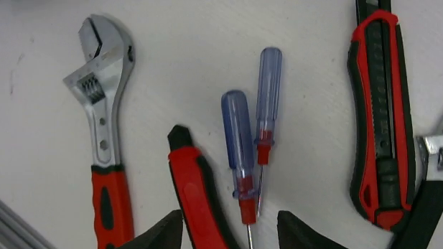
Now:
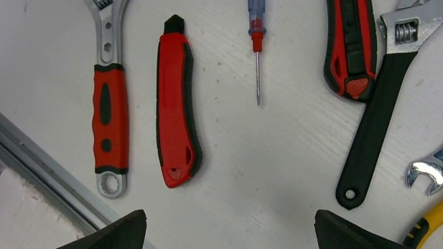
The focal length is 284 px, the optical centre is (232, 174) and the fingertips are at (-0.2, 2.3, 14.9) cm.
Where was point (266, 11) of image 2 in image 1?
[278, 114]
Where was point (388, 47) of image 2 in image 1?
[428, 173]
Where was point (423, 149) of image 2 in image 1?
out of view
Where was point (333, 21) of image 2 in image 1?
[364, 140]
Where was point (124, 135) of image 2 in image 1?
[129, 238]
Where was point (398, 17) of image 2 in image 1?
out of view
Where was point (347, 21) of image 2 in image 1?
[381, 141]
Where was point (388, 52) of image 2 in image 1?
[428, 179]
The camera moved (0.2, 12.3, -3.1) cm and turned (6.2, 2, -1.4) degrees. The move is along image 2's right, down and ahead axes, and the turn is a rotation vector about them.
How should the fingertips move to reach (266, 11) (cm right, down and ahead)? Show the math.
In image 1: (278, 114)
Lens distortion: small
Corrected for the turn = (278, 114) rotated by (-6.2, -2, 1.4) degrees = (268, 147)
Shift in y = 147 - 11 = 136 px
Pixels from centre = 147 - 174 = -27 px
Depth = (focal length * move down - pixels from centre * move ahead) / shift = (284 * 12.3 - (-27) * (-3.1)) / 136 = (3493.2 - 83.7) / 136 = 3409.5 / 136 = 25.1 cm
Right of the camera: about 3.0 cm
Down from the camera: about -14.6 cm
Offset = (right, down, depth) - fingertips = (3.0, -14.6, 25.1) - (-0.2, 2.3, 14.9) = (3.2, -16.9, 10.2) cm
Between the fingers? no
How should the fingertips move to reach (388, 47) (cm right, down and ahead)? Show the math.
In image 1: (428, 173)
Lens distortion: small
Corrected for the turn = (428, 173) rotated by (-6.2, -2, 1.4) degrees = (414, 208)
Shift in y = 208 - 47 = 161 px
Pixels from centre = 208 - 174 = 34 px
Depth = (focal length * move down - pixels from centre * move ahead) / shift = (284 * 12.3 - 34 * (-3.1)) / 161 = (3493.2 - (-105.4)) / 161 = 3598.6 / 161 = 22.4 cm
Right of the camera: about 12.5 cm
Down from the camera: about -10.1 cm
Offset = (right, down, depth) - fingertips = (12.5, -10.1, 22.4) - (-0.2, 2.3, 14.9) = (12.7, -12.4, 7.5) cm
Between the fingers? no
